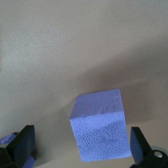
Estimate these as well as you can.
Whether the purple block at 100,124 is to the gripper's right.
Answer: Yes.
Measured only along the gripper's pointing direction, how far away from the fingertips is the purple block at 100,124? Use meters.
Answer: 0.009 m.
